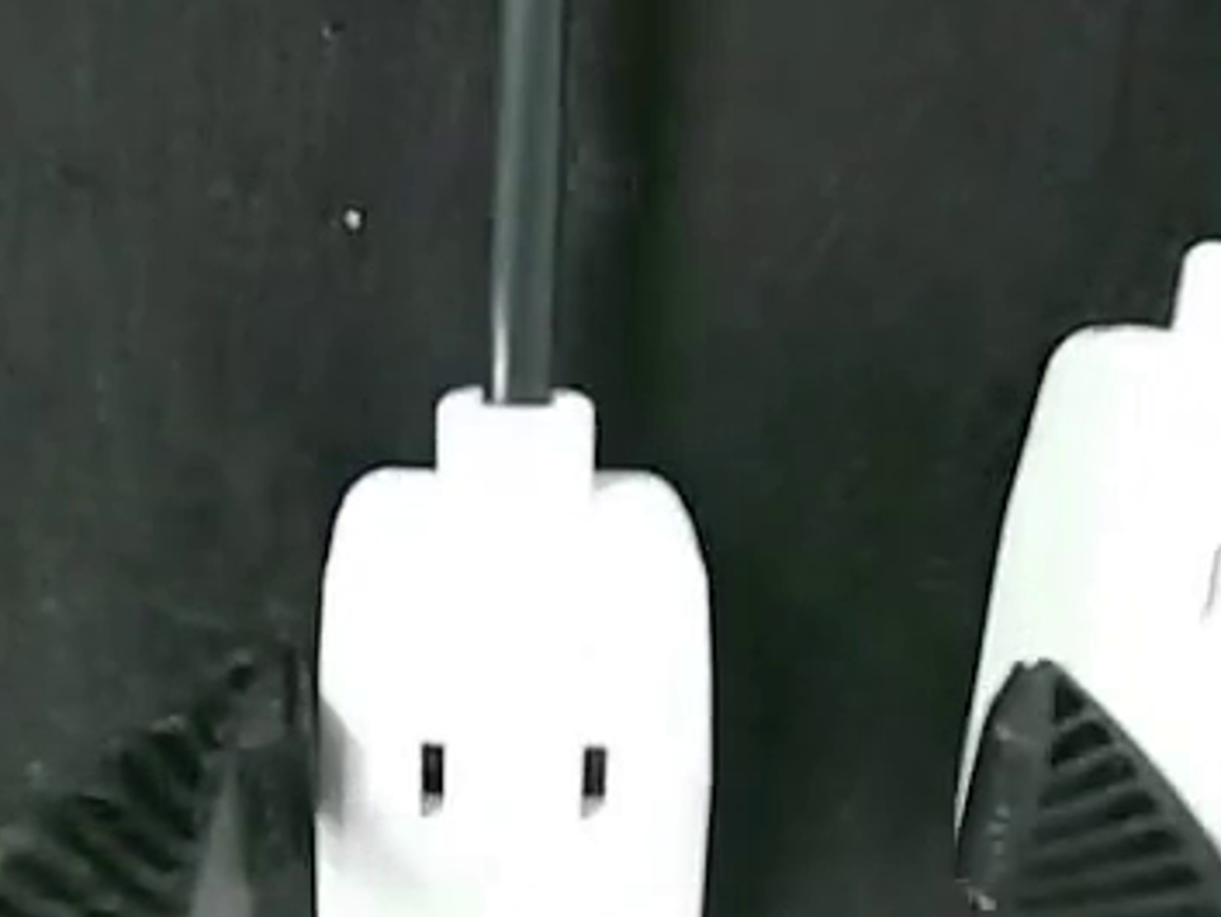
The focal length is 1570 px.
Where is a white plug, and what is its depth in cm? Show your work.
Pixel: (520, 669)
Edges: (319, 858), (703, 858)
Size in pixels = 703 - 319 = 384 px
Physical size ~ 2.7 cm
Distance = focal length * physical size / size in pixels = 1570 * 2.7 / 384 = 11.0 cm
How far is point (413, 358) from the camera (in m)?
0.13
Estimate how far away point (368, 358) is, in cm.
13.2
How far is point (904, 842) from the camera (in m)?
0.14
